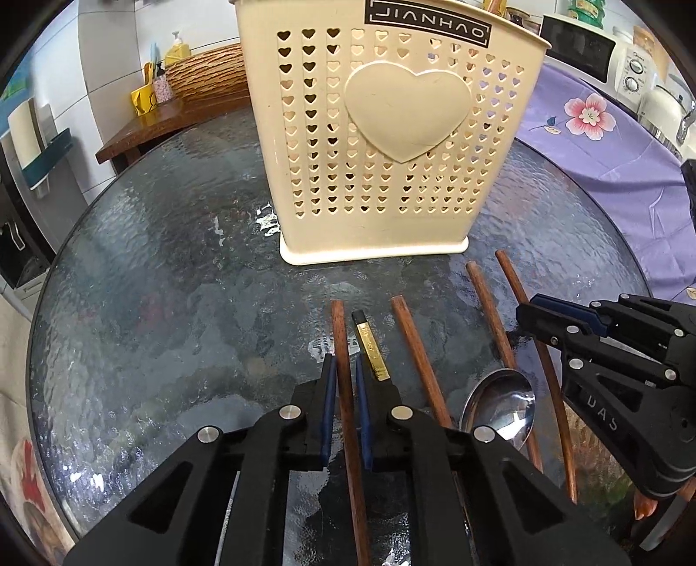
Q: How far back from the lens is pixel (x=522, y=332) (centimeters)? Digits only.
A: 14.5
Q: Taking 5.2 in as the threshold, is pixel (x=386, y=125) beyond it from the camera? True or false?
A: False
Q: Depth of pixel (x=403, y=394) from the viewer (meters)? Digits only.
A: 0.125
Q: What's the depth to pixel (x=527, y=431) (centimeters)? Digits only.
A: 9.1
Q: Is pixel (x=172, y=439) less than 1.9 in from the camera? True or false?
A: False
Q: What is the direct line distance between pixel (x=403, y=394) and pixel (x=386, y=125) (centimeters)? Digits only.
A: 12.6
